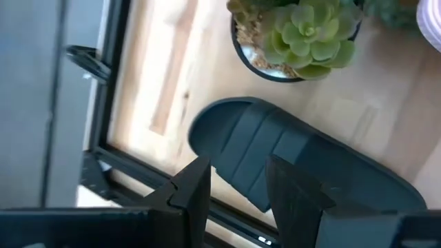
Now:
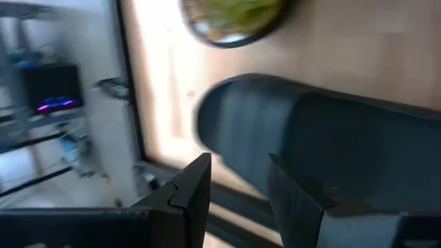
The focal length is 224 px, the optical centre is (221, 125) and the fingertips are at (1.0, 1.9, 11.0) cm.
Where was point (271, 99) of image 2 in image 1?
[285, 130]
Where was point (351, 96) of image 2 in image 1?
[338, 142]
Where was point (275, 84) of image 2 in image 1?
[288, 118]
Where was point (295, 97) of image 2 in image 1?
[308, 136]
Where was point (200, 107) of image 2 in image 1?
[204, 114]
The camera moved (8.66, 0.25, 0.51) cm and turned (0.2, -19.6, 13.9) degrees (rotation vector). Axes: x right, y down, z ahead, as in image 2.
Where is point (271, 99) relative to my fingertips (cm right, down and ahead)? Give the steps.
Match in image 1: (285, 130)
Lens distortion: small
Corrected for the turn = (285, 130) rotated by (-0.2, 19.6, -13.9) degrees = (379, 103)
Shift in x = 379 - 271 = 108 px
Pixels from centre = 379 - 221 = 158 px
Depth = (focal length × move right - pixels from centre × move ahead) / shift = (224 × 8.66 - 158 × 0.51) / 108 = (1939.84 - 80.58) / 108 = 1859.26 / 108 = 17.2 cm
Right of the camera = (x - centre x) × depth / focal length = (271 - 221) × 17.2 / 224 = 3.8 cm
Down from the camera = (y - centre y) × depth / focal length = (99 - 125) × 17.2 / 224 = -2.0 cm
Offset = (right, down, depth) - fingertips = (3.8, -2.0, 17.2) - (1.0, 1.9, 11.0) = (2.8, -3.9, 6.2) cm
If I closed now, would that point be between the fingertips? no
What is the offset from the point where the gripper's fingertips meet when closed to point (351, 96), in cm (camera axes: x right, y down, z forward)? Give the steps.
Match in image 1: (338, 142)
Lens distortion: small
Corrected for the turn = (338, 142) rotated by (-0.2, 19.6, -13.9) degrees = (463, 100)
Shift in x = 463 - 351 = 112 px
Pixels from centre = 463 - 221 = 242 px
Depth = (focal length × move right - pixels from centre × move ahead) / shift = (224 × 8.66 - 242 × 0.51) / 112 = (1939.84 - 123.42) / 112 = 1816.42 / 112 = 16.2 cm
Right of the camera = (x - centre x) × depth / focal length = (351 - 221) × 16.2 / 224 = 9.4 cm
Down from the camera = (y - centre y) × depth / focal length = (96 - 125) × 16.2 / 224 = -2.1 cm
Offset = (right, down, depth) - fingertips = (9.4, -2.1, 16.2) - (1.0, 1.9, 11.0) = (8.4, -4.0, 5.2) cm
If I closed now, would that point be between the fingertips? no
